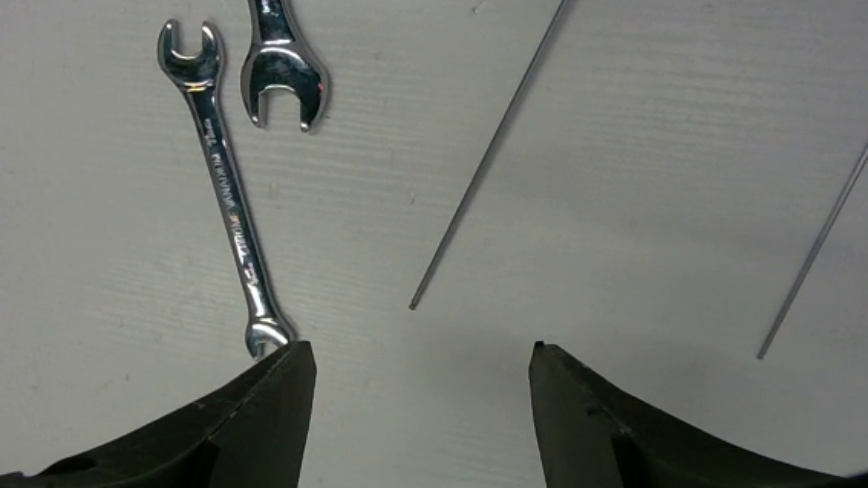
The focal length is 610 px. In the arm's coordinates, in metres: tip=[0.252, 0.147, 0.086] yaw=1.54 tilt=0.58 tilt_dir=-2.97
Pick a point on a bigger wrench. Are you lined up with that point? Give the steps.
Bigger wrench: at (274, 14)
Going straight down, the gripper lands at: (451, 264)
Gap right in the image ≈ -0.061 m
Gap up in the image ≈ 0.089 m
Image right, in the arm's axes = (cos(yaw), sin(yaw)) = (cos(1.54), sin(1.54)) = (0.031, 1.000)
Image up, in the arm's axes = (-sin(yaw), cos(yaw)) = (-1.000, 0.031)
Move = gap right × image right + gap up × image up = -0.061 × (0.031, 1.000) + 0.089 × (-1.000, 0.031) = (-0.091, -0.058) m
Goal = tip + move = (0.252, 0.147) + (-0.091, -0.058) = (0.161, 0.089) m
Length of the move = √((-0.091)² + (-0.058)²) = 0.108 m
Lined up (within 0.02 m)? 0.108 ≥ 0.02, so no
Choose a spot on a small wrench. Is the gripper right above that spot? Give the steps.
Small wrench: at (227, 182)
Going straight down, the gripper lands at: (451, 264)
Gap right in the image ≈ -0.085 m
Gap up in the image ≈ 0.030 m
Image right, in the arm's axes = (cos(yaw), sin(yaw)) = (cos(1.54), sin(1.54)) = (0.031, 1.000)
Image up, in the arm's axes = (-sin(yaw), cos(yaw)) = (-1.000, 0.031)
Move = gap right × image right + gap up × image up = -0.085 × (0.031, 1.000) + 0.030 × (-1.000, 0.031) = (-0.033, -0.084) m
Goal = tip + move = (0.252, 0.147) + (-0.033, -0.084) = (0.219, 0.063) m
Length of the move = √((-0.033)² + (-0.084)²) = 0.090 m
Lined up (within 0.02 m)? 0.090 ≥ 0.02, so no
